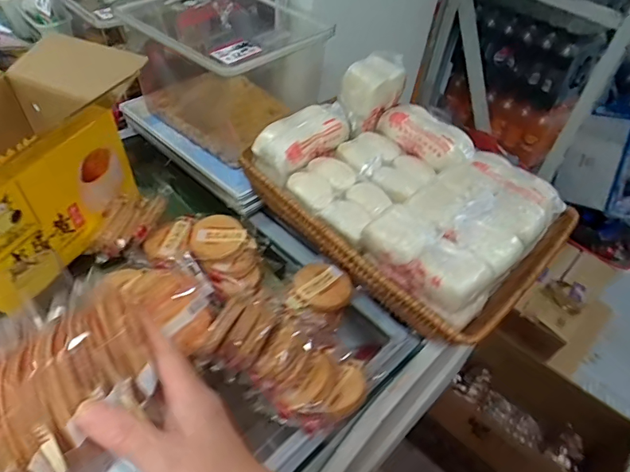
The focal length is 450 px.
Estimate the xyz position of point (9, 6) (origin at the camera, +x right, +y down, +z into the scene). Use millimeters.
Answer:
(-738, -555, 1096)

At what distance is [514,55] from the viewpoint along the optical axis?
3.607 feet

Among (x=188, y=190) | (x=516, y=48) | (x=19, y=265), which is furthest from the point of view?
(x=516, y=48)

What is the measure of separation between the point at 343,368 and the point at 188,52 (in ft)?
1.636

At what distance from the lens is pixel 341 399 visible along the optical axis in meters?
0.519

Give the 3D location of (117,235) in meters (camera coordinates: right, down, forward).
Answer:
(-0.280, -0.001, 0.641)

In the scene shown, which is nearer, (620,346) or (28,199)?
(28,199)

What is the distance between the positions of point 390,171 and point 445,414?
69.1 centimetres

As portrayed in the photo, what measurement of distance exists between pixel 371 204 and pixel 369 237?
6.7 centimetres

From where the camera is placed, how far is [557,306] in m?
1.224

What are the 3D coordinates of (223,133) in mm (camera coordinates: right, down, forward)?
(-163, -183, 805)

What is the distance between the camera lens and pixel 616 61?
2.588 feet

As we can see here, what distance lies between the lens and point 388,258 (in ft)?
1.909

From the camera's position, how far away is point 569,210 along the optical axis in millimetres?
653

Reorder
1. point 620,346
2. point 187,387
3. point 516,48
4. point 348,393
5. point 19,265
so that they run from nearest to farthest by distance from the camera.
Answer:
point 187,387 → point 348,393 → point 19,265 → point 516,48 → point 620,346

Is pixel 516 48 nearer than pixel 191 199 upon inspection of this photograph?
No

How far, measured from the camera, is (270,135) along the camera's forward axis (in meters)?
0.687

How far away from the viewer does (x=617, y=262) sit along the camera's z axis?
1.348 meters

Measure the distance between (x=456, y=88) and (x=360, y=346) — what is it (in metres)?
0.891

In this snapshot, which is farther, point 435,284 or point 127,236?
point 127,236

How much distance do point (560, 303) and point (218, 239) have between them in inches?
39.38

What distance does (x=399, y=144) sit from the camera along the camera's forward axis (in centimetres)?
74.5

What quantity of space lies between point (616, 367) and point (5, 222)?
1.448m
